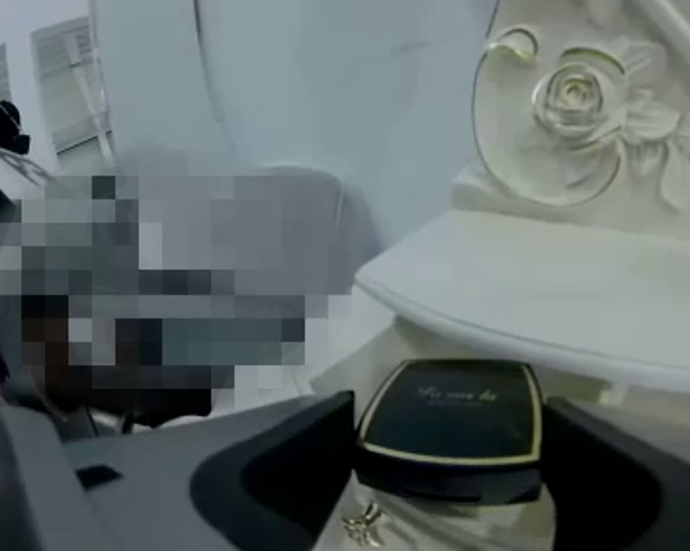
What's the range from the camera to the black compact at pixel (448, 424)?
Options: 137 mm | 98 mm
98 mm
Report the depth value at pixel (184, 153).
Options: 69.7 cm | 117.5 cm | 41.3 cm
69.7 cm
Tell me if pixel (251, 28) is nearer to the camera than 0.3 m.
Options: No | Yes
No
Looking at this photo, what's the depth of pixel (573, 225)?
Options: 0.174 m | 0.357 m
0.174 m
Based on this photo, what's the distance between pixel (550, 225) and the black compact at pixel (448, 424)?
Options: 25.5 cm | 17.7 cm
17.7 cm
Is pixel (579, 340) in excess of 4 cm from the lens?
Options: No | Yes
Yes
